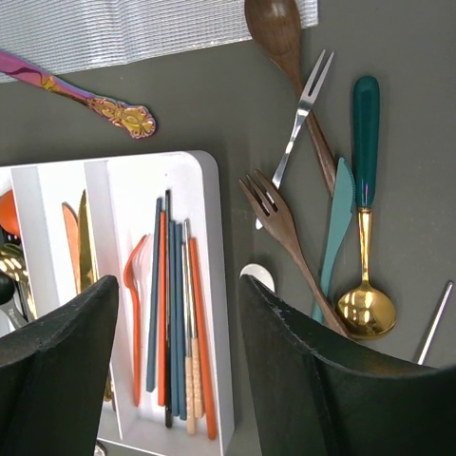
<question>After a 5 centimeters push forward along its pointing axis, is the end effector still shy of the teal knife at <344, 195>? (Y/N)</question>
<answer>Y</answer>
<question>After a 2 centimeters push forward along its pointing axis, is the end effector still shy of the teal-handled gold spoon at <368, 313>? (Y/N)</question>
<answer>Y</answer>
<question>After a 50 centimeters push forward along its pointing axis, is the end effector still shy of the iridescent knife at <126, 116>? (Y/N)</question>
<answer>N</answer>
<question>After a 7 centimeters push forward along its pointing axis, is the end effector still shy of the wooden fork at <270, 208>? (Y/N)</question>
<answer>Y</answer>
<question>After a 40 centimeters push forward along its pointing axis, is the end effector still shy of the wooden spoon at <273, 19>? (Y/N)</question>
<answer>N</answer>
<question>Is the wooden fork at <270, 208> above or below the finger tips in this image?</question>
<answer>Above</answer>
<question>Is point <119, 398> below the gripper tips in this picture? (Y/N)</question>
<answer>Y</answer>
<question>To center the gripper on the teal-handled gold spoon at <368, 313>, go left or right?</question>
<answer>Right</answer>
